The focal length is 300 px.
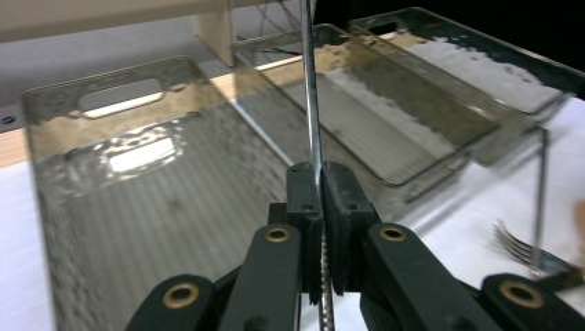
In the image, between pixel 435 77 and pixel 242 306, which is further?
pixel 435 77

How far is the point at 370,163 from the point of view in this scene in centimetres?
33.4

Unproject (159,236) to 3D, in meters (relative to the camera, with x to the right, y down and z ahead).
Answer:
(-0.114, 0.061, 0.255)

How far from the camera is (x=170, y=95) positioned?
346mm

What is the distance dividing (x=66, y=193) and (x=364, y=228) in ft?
0.915

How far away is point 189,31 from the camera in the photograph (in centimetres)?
211.6

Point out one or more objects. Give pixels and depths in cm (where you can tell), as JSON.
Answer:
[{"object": "bin floor", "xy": [138, 207], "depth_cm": 27.3}, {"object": "rod", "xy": [311, 104]}]

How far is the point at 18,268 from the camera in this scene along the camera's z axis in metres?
0.231

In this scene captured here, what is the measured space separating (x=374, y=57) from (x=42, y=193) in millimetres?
351

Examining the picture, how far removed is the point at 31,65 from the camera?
1.671 metres

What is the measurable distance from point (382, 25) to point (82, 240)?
482mm

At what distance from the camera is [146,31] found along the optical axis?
6.790 ft

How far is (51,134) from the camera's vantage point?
0.293 metres

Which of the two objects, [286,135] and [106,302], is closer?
[106,302]

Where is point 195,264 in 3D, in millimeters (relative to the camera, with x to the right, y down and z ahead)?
(-78, 79, 240)

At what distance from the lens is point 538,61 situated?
386mm

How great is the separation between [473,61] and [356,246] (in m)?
0.487

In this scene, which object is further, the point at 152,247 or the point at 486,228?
the point at 486,228
